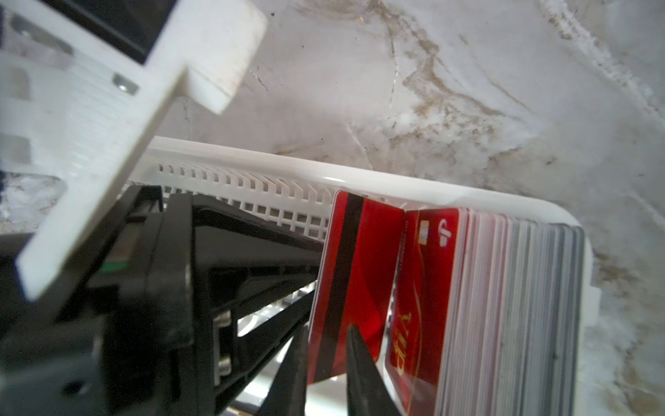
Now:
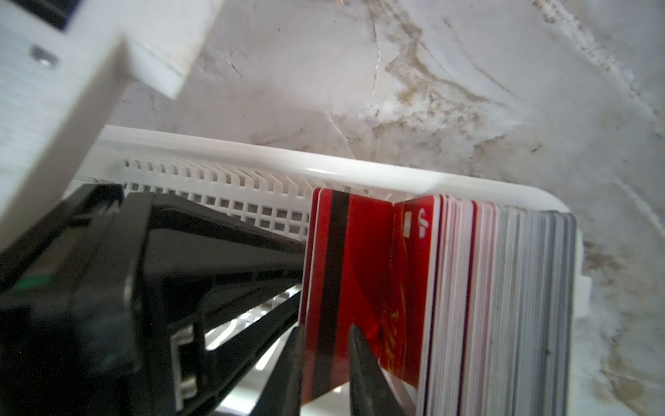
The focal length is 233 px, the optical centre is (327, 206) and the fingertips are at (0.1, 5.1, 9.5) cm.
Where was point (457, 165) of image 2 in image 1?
[471, 176]
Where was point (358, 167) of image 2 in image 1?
[376, 178]
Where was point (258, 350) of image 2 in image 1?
[282, 338]
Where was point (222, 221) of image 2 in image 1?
[251, 220]
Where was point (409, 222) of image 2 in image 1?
[426, 230]
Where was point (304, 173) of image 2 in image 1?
[324, 181]
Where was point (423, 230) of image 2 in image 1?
[445, 240]
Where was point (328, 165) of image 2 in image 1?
[347, 175]
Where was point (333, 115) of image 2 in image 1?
[352, 127]
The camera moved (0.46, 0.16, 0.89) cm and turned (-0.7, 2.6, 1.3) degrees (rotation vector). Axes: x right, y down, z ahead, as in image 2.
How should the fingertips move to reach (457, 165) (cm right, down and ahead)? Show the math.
Same point in image 1: (471, 176)
Lens distortion: small
Without the rotation = (471, 176) rotated by (0.7, -2.6, -1.3) degrees = (456, 171)
Shift in y = 171 - 165 = 6 px, too small to triangulate
Depth by eye ≈ 13.3 cm
Right of the camera = (x - centre x) × depth / focal length = (457 - 327) × 13.3 / 233 = 7.4 cm
Down from the camera = (y - centre y) × depth / focal length = (165 - 206) × 13.3 / 233 = -2.3 cm
From the fingertips = (right, down, depth) - fingertips = (7.4, -2.3, 13.3) - (0.1, 5.1, 9.5) = (7.3, -7.4, 3.8) cm
Between the fingers? no
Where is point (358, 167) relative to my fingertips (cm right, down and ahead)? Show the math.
Same point in image 1: (376, 178)
Lens distortion: small
Without the rotation = (376, 178) rotated by (0.7, -2.6, -1.3) degrees = (364, 174)
Shift in y = 174 - 167 = 7 px, too small to triangulate
Depth by eye ≈ 10.0 cm
Right of the camera = (x - centre x) × depth / focal length = (358 - 327) × 10.0 / 233 = 1.3 cm
Down from the camera = (y - centre y) × depth / focal length = (167 - 206) × 10.0 / 233 = -1.7 cm
From the fingertips = (right, down, depth) - fingertips = (1.3, -1.7, 10.0) - (0.1, 5.1, 9.5) = (1.2, -6.8, 0.5) cm
Between the fingers? no
